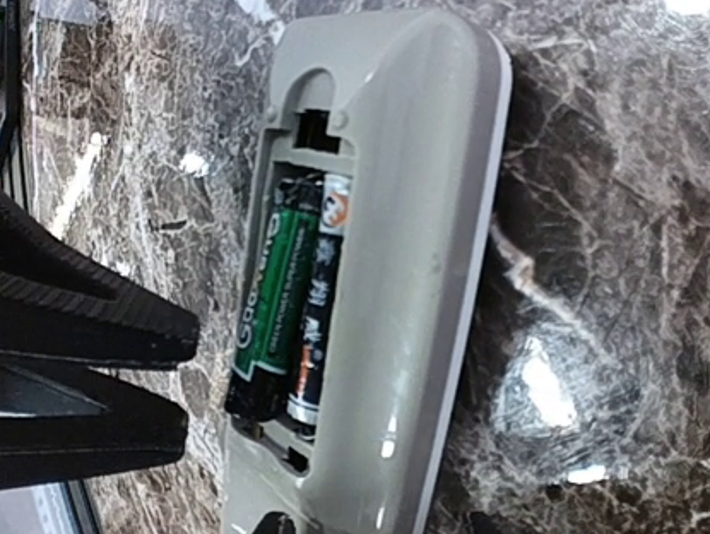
### How far apart are the surface at (x=397, y=117) and the surface at (x=168, y=307) in real space, point to point? Reply in plain English.
Straight-line distance, the surface at (x=397, y=117) to the surface at (x=168, y=307): 4.6 cm.

### Which is nearer in depth, the surface at (x=584, y=47) or the surface at (x=262, y=12)? Answer in a sentence.
For the surface at (x=584, y=47) versus the surface at (x=262, y=12), closer to the camera is the surface at (x=584, y=47).

### Quick check: how far is the surface at (x=262, y=12) from the surface at (x=375, y=307)? Answer in a sentence.
Measured in 3D, the distance from the surface at (x=262, y=12) to the surface at (x=375, y=307) is 9.1 cm.

### In this picture, how far from the camera is the surface at (x=375, y=307)? Answer in a sentence.
The distance between the lens and the surface at (x=375, y=307) is 8.6 cm.

### Which sits further from the lens, the surface at (x=79, y=199) or the surface at (x=168, y=307)? Answer in a sentence.
When the surface at (x=168, y=307) and the surface at (x=79, y=199) are compared by camera distance, the farther is the surface at (x=79, y=199).

